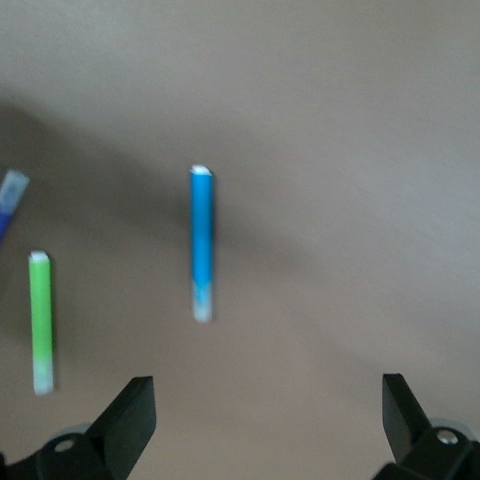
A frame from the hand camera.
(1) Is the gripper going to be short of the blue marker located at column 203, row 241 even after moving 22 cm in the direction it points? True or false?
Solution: false
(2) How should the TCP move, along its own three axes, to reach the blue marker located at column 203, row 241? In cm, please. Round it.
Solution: left 6 cm, up 4 cm, forward 16 cm
